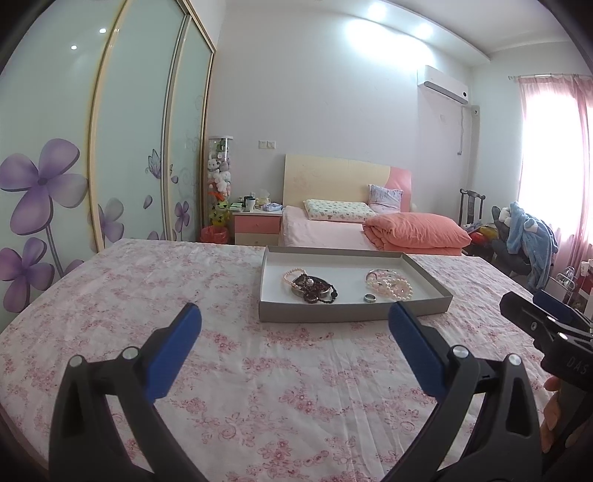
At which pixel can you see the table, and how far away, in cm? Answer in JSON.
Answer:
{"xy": [260, 371], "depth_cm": 21.6}

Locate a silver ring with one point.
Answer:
[369,297]

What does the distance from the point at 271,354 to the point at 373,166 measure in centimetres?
242.7

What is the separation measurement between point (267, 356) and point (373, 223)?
1.507 m

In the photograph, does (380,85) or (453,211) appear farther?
(453,211)

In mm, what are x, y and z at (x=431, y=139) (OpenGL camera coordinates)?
(1717, 1290, -2287)

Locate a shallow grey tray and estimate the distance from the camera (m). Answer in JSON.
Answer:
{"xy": [352, 314], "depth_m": 0.301}

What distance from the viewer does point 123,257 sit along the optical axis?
0.419 metres

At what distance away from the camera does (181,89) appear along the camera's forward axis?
132.3 cm

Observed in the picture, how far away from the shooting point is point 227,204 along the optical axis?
219.4 centimetres

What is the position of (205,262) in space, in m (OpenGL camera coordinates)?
(-0.189, -0.043, -0.451)

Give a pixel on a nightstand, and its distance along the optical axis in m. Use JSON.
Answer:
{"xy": [255, 226], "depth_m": 2.095}

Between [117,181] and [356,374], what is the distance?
125.1 centimetres

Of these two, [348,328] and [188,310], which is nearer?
[188,310]

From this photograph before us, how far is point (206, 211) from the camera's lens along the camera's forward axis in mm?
2324

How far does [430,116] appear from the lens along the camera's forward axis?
2.184 m

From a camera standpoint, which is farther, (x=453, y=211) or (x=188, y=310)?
(x=453, y=211)

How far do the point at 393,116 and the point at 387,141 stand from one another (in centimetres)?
32.3

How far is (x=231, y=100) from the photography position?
1977 millimetres

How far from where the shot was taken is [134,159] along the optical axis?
991mm

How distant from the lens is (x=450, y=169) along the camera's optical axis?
2.436 metres

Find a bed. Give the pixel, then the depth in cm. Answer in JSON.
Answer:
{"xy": [334, 229], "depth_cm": 175.1}
